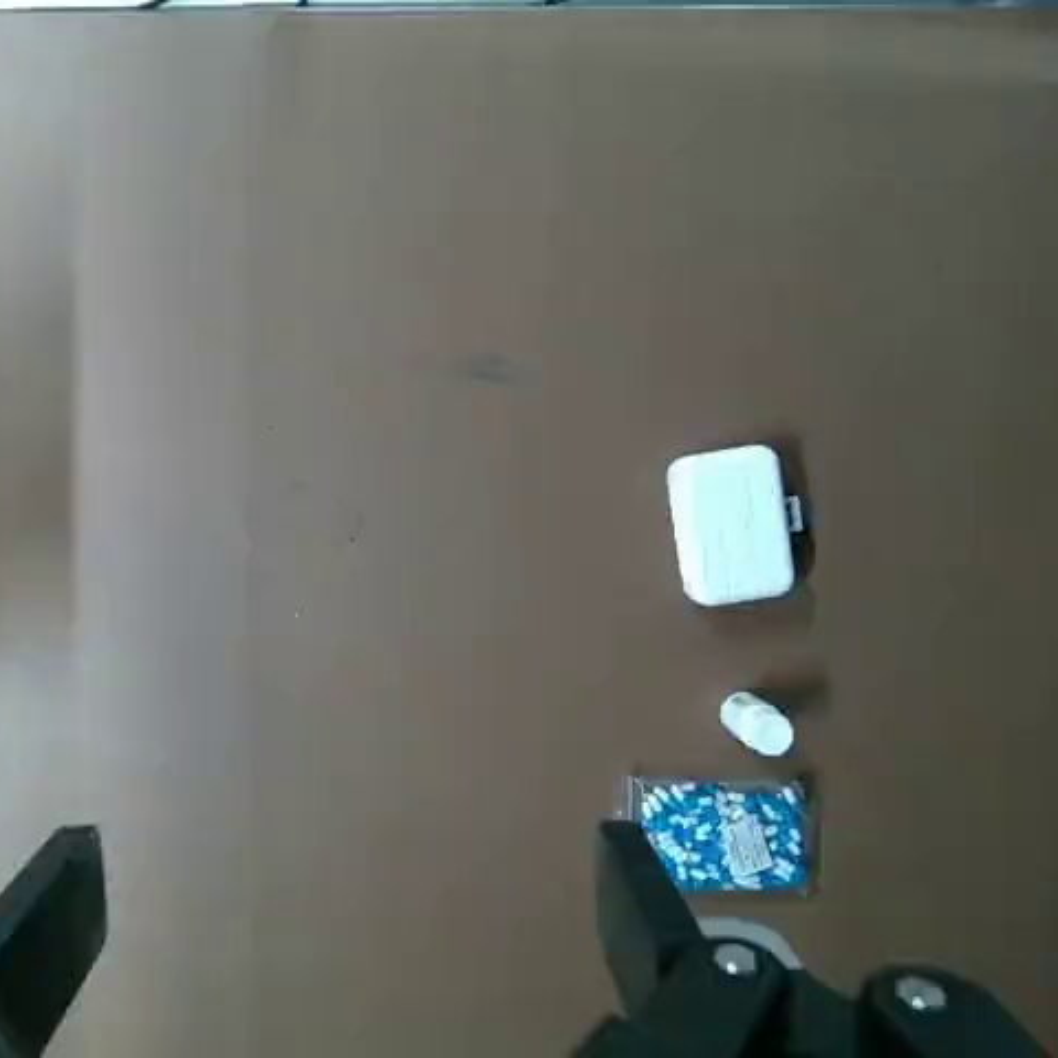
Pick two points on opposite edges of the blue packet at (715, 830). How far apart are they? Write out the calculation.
Actual span ≈ 8.2 cm
Endpoints: (714, 892), (717, 784)
Span in the image = √((717 − 714)² + (892 − 784)²) = 108 px
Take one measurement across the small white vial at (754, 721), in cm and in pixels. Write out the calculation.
Actual span ≈ 5.5 cm
Endpoints: (729, 696), (785, 752)
Span in the image = √((785 − 729)² + (752 − 696)²) = 79 px
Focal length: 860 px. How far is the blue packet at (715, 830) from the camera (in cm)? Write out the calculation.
Distance = focal length × actual span ÷ span in the image = 860 × 8.2 ÷ 108 = 65.3 cm
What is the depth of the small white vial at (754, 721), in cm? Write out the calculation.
Distance = focal length × actual span ÷ span in the image = 860 × 5.5 ÷ 79 = 59.9 cm
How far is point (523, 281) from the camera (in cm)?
62.6
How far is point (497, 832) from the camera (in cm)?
64.7
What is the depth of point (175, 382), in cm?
63.1
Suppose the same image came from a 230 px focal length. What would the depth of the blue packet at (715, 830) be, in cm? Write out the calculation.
Distance = focal length × actual span ÷ span in the image = 230 × 8.2 ÷ 108 = 17.5 cm
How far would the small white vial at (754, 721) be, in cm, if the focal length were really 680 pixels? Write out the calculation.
Distance = focal length × actual span ÷ span in the image = 680 × 5.5 ÷ 79 = 47.3 cm
